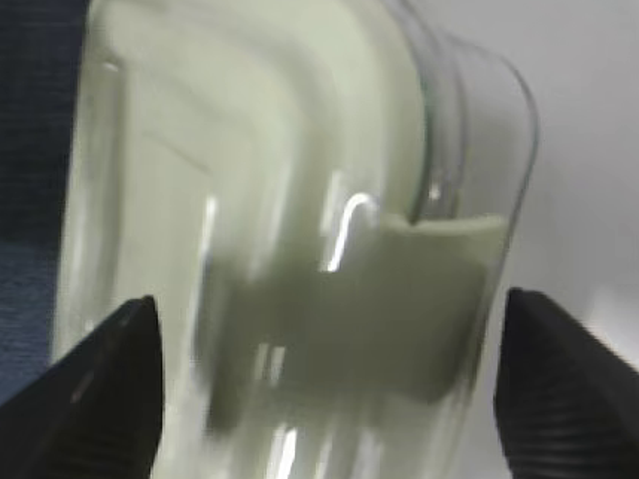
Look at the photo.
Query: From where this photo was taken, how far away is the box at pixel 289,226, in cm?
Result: 10.3 cm
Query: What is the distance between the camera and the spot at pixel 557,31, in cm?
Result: 13.3 cm
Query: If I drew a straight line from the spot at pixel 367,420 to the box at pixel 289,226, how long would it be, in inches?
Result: 1.3 in
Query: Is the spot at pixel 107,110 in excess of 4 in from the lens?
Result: Yes
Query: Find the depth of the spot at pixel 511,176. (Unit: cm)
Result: 14.2 cm
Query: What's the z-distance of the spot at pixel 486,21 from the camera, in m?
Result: 0.146 m
